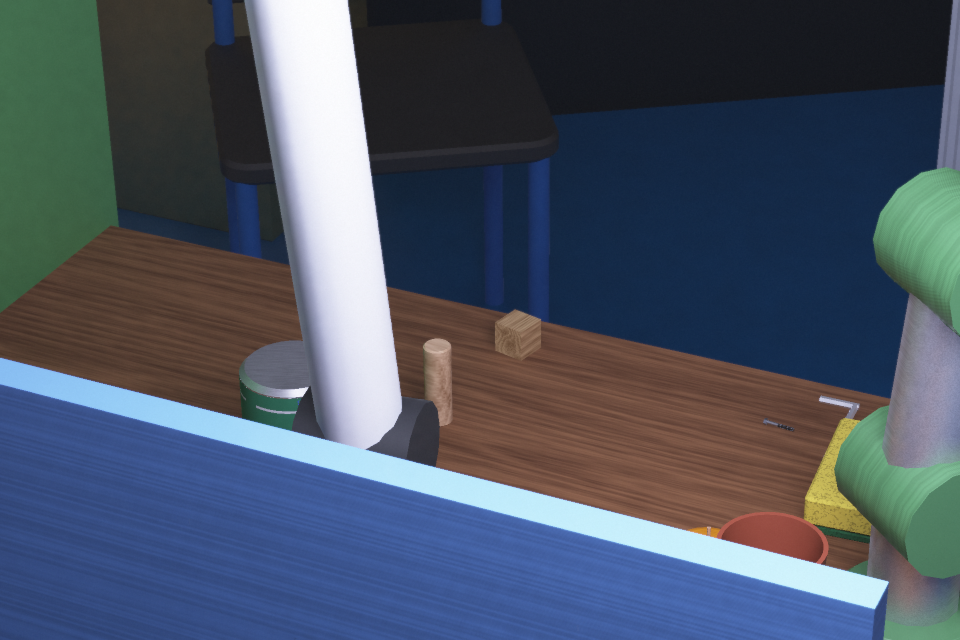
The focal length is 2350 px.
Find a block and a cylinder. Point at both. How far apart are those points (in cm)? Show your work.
Block: pixel (518, 335), depth ≈ 185.2 cm
Cylinder: pixel (438, 377), depth ≈ 175.7 cm
Difference in the image plane ≈ 6.9 cm
Depth difference = 185.2 - 175.7 = 9.5 cm
Total distance = √(difference in the image plane² + depth difference²) = √(6.9² + 9.5²) = 11.7 cm
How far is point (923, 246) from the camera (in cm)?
138.7
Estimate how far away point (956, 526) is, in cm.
145.4
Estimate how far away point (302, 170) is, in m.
1.239
